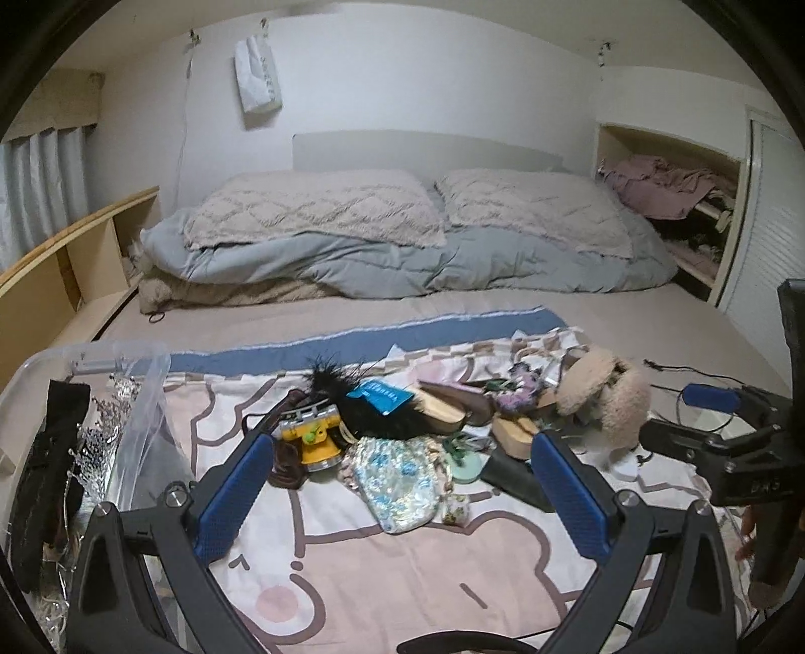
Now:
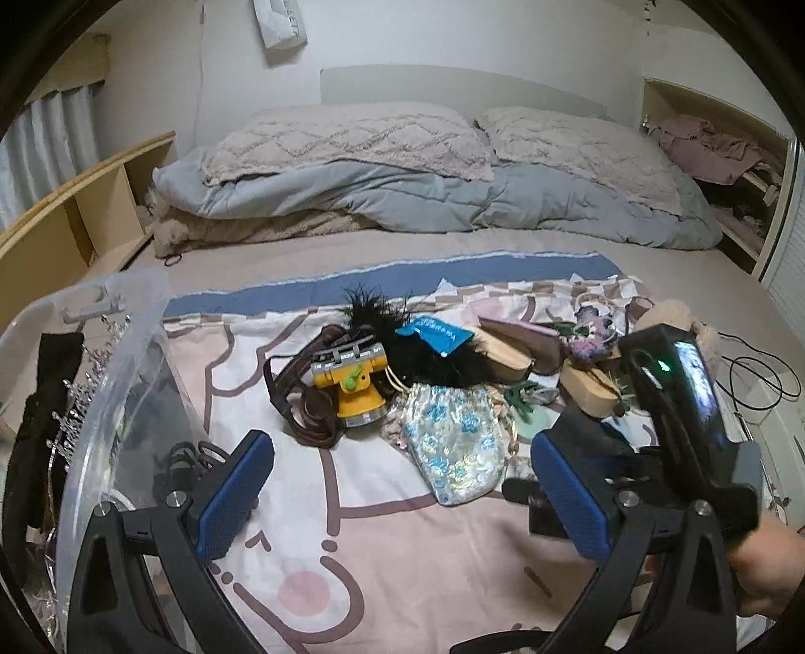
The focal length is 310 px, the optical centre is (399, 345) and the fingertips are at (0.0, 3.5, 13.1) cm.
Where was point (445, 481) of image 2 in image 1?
[388, 514]
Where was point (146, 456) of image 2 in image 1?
[145, 493]
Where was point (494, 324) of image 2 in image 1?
[431, 386]
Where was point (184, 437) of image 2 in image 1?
[177, 478]
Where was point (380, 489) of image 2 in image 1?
[337, 521]
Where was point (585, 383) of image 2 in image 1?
[510, 431]
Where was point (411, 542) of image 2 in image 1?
[363, 562]
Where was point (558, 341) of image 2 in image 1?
[485, 397]
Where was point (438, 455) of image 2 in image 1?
[383, 493]
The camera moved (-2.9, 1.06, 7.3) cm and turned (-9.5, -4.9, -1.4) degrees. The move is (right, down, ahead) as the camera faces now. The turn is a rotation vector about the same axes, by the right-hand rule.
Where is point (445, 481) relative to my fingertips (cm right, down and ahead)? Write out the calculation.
Same point in image 1: (388, 514)
Lens distortion: too large to triangulate
Estimated depth ≈ 25.1 cm
Right of the camera ≈ 4.0 cm
Down from the camera ≈ 11.9 cm
From the fingertips = (right, down, depth) − fingertips = (4.0, 11.9, 25.1) − (0.0, 3.5, 13.1) = (4.0, 8.4, 12.0) cm
Between the fingers? no
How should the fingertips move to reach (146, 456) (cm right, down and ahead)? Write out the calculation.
Same point in image 1: (145, 493)
Lens distortion: too large to triangulate
Estimated depth ≈ 16.5 cm
Right of the camera ≈ -19.2 cm
Down from the camera ≈ 8.4 cm
From the fingertips = (right, down, depth) − fingertips = (-19.2, 8.4, 16.5) − (0.0, 3.5, 13.1) = (-19.2, 4.9, 3.4) cm
Between the fingers? no
